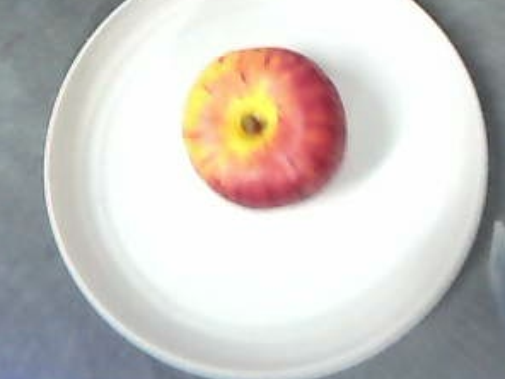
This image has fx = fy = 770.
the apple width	7 cm
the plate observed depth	35 cm
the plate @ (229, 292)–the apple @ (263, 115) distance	9 cm
